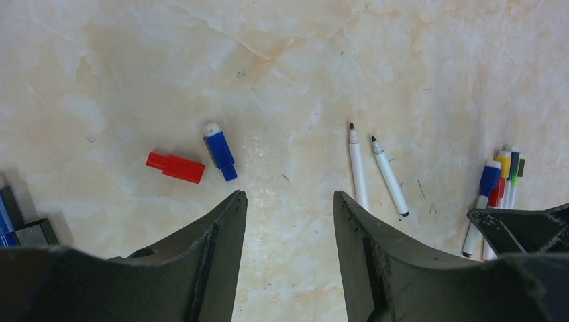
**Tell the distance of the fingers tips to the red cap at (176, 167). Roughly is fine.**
About 8cm

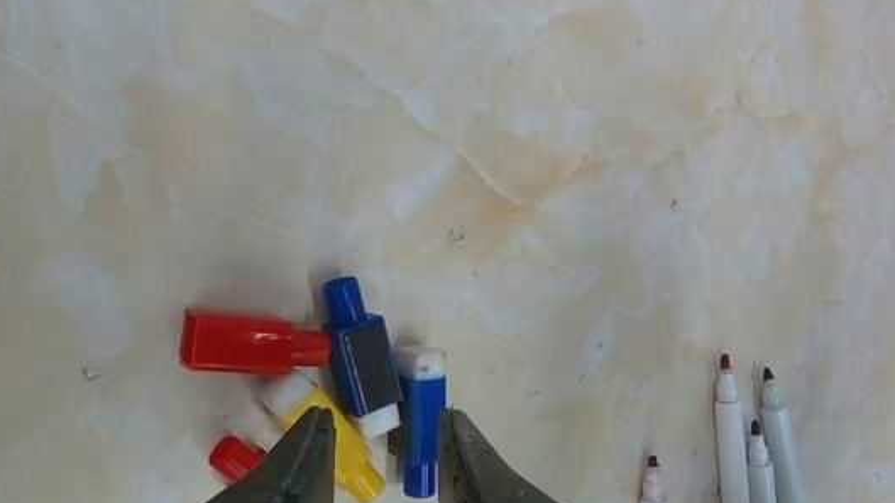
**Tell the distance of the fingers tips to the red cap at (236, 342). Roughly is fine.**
About 4cm

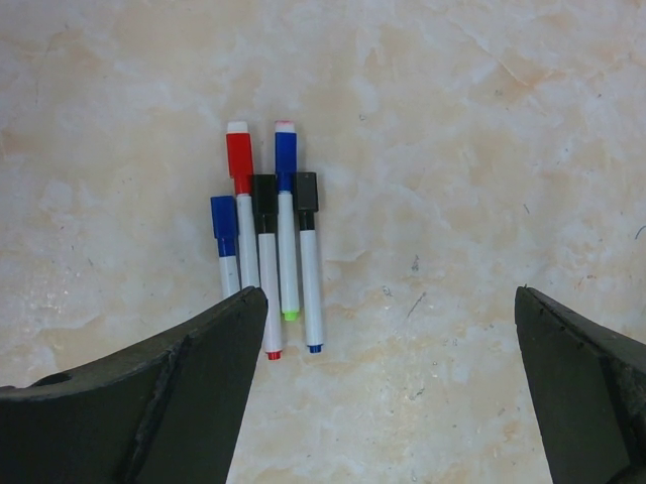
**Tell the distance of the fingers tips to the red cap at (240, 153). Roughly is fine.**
About 14cm

